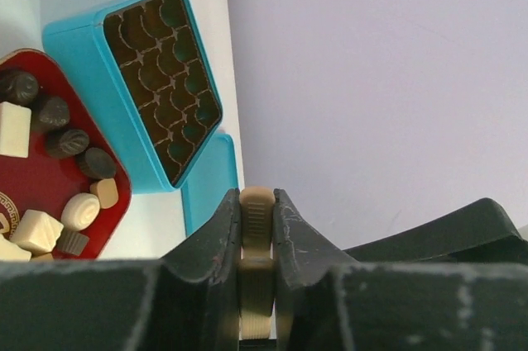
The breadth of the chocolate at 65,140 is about 2.2 centimeters.
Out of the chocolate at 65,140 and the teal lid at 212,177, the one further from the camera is the teal lid.
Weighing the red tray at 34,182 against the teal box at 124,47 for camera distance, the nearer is the red tray.
